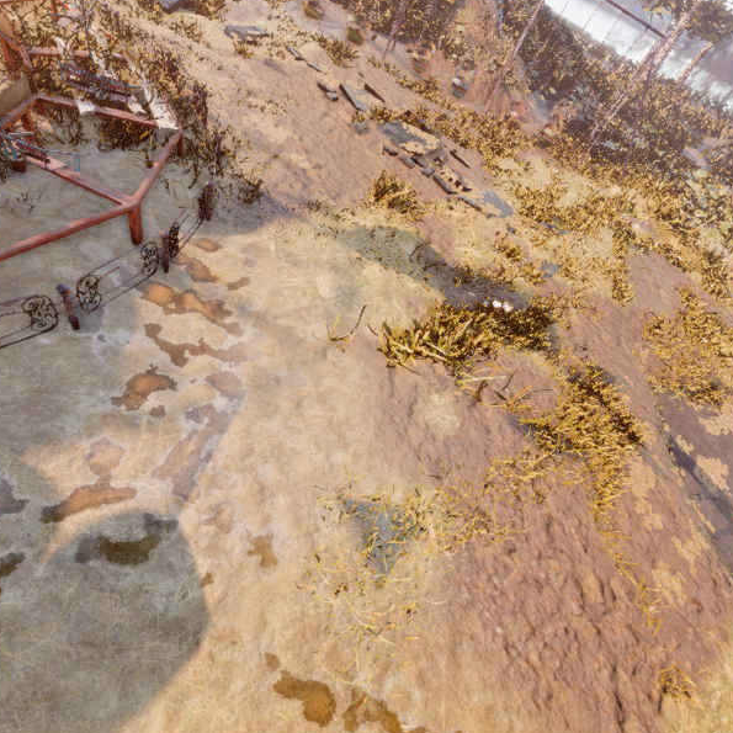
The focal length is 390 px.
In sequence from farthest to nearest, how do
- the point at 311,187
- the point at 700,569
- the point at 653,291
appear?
the point at 653,291
the point at 311,187
the point at 700,569

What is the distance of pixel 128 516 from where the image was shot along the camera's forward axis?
17.6ft

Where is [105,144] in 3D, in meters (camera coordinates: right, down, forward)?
(-5.83, -4.95, 9.10)

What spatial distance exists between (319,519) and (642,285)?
54.9ft

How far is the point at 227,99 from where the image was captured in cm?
1220

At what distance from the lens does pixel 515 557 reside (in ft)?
22.6

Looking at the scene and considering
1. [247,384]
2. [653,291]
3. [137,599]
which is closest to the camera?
[137,599]

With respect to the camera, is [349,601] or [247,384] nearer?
[349,601]

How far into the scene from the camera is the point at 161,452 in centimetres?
598

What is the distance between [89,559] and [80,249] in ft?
18.6

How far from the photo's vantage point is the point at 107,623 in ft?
15.3

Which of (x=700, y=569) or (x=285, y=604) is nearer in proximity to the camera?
(x=285, y=604)

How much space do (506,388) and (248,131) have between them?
10.3m

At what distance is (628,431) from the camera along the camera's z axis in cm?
985

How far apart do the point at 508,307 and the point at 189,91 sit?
36.2 feet

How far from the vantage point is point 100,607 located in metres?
4.72

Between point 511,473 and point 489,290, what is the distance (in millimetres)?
5605

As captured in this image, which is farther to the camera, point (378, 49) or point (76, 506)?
point (378, 49)

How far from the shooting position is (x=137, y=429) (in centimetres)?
606

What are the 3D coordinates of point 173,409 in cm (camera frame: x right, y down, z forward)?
(-311, 70, 643)

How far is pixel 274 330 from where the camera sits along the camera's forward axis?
8.03 m

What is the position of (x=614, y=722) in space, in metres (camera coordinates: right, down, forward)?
(3.82, 5.48, 5.83)

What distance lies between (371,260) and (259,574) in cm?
755
